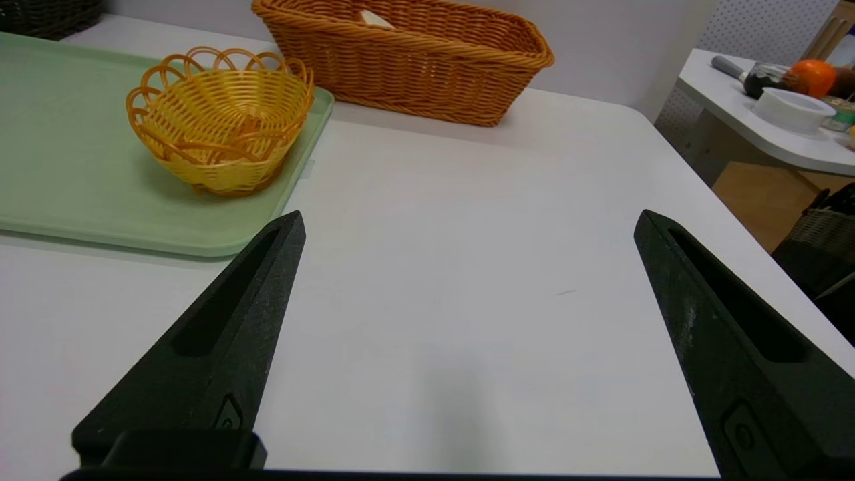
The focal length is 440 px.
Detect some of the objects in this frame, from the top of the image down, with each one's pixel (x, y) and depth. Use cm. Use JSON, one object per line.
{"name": "brown wicker basket", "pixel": [443, 59], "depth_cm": 40.2}
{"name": "black handled utensil", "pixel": [721, 63], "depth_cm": 89.4}
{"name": "orange fruit", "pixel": [813, 78], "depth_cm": 72.5}
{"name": "white bowl", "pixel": [799, 113], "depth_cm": 63.5}
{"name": "yellow wicker basket", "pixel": [226, 122], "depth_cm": 35.2}
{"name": "green tray", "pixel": [73, 166], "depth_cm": 29.9}
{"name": "black wicker basket", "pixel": [818, 252], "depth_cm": 123.8}

